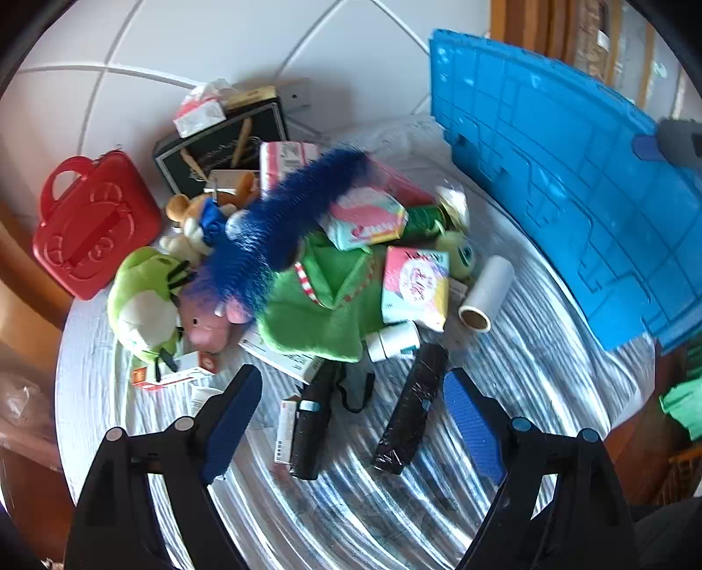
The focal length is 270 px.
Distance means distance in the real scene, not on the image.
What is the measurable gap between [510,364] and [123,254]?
2.406ft

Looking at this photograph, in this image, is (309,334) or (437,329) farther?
(437,329)

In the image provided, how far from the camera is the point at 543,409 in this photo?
0.258 meters

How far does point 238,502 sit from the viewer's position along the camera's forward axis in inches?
9.29

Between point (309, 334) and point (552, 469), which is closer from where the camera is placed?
point (552, 469)

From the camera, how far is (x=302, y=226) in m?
0.253

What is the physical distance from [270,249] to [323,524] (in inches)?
11.75

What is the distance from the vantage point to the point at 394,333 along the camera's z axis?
30.3 centimetres

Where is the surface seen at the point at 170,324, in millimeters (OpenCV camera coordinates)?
(-219, 33, 275)

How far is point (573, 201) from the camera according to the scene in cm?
23.0

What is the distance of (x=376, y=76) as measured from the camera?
0.553 metres

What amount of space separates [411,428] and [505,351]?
16.1 cm

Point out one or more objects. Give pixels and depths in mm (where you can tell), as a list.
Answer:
- blue crate [571,176]
- red carry case [94,224]
- blue feather duster [285,228]: 240 mm
- white roll [487,287]: 309 mm
- pink-white packet [415,285]: 299 mm
- black box [224,145]: 432 mm

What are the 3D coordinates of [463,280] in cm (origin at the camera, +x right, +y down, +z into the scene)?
(15.8, -2.3, 35.6)

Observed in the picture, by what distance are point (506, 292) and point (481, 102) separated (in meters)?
0.291

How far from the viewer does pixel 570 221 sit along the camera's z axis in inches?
9.90

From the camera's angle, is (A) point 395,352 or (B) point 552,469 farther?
(A) point 395,352

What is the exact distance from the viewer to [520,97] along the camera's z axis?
224mm
